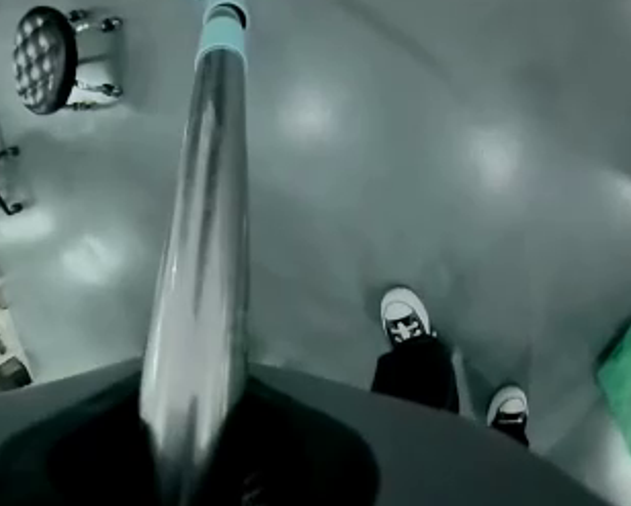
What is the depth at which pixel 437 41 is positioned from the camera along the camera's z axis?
0.558 meters

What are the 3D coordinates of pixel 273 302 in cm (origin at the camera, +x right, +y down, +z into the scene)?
(-11.8, 14.5, 92.1)

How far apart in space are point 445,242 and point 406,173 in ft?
0.585

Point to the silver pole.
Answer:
(199, 248)

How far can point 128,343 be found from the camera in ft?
4.298

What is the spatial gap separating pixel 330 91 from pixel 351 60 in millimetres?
79

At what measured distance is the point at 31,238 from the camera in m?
1.279

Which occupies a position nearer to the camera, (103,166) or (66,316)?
(103,166)

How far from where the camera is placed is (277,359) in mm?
1015

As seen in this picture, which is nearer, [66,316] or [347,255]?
[347,255]

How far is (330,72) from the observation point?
24.59 inches

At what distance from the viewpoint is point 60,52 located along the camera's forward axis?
1.651ft

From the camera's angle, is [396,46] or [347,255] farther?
[347,255]

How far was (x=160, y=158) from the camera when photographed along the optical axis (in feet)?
2.656

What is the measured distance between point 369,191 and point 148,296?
0.909 m

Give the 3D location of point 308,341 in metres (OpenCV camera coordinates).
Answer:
(-0.014, 0.259, 0.943)

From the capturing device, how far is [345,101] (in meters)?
0.646

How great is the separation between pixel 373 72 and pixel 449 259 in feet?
1.436
